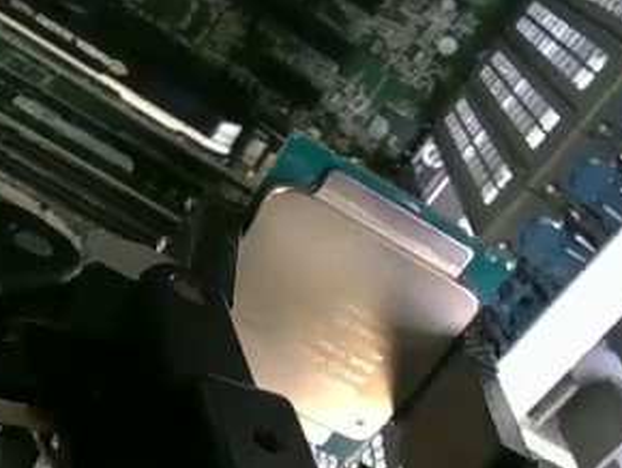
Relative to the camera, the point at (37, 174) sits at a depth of three hundred forty-three millimetres.
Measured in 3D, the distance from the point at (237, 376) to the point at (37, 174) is two hundred sixty-six millimetres.
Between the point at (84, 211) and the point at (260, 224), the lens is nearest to the point at (260, 224).
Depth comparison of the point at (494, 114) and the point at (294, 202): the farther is the point at (494, 114).
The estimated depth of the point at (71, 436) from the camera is ninety-nine millimetres.
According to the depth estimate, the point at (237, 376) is one hundred millimetres from the camera.
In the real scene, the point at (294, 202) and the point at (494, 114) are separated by one hundred sixty-two millimetres, point to point.
